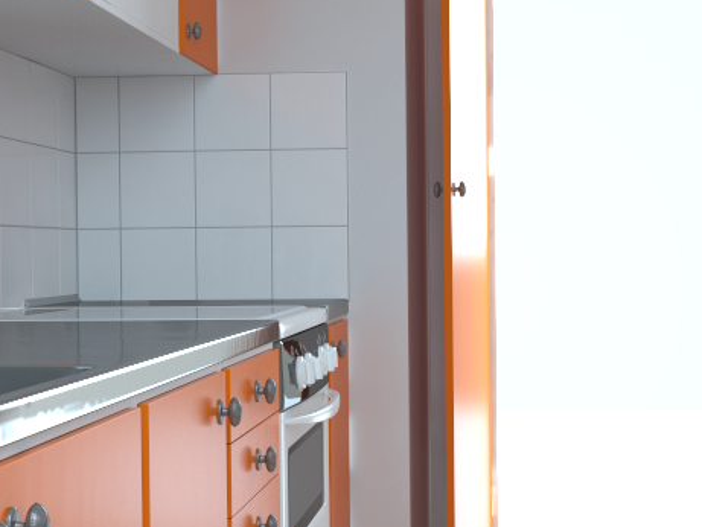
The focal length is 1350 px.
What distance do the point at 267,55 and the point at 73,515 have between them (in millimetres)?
2203

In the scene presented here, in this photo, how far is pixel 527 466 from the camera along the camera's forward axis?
12.8 meters

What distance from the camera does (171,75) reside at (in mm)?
3317

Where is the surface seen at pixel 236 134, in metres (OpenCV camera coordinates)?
(-0.28, -0.31, 3.30)

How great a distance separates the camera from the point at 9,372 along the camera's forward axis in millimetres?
1414

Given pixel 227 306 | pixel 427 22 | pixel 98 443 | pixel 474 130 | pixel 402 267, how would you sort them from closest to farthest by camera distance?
1. pixel 98 443
2. pixel 227 306
3. pixel 402 267
4. pixel 474 130
5. pixel 427 22

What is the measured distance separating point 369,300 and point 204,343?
5.07 feet

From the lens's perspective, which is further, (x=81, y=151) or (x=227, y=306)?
(x=81, y=151)

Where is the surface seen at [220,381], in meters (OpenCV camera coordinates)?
(-0.18, 0.16, 1.82)

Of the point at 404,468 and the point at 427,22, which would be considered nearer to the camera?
the point at 404,468

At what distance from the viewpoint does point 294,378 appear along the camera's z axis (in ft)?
7.84

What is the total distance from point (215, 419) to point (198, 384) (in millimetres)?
108

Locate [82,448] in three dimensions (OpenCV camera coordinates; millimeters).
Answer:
(-244, 169, 1242)

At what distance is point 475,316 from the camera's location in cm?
371

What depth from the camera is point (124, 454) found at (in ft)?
4.50

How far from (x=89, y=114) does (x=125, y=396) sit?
2.07 metres

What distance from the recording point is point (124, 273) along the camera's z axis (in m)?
3.33

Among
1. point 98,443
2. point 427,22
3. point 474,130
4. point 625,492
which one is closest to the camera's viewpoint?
point 98,443

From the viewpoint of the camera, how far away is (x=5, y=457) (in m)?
1.09

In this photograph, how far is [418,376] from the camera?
359 cm

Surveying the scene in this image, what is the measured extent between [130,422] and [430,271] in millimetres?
2816

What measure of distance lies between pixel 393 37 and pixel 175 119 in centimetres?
57

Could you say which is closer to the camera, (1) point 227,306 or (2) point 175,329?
(2) point 175,329
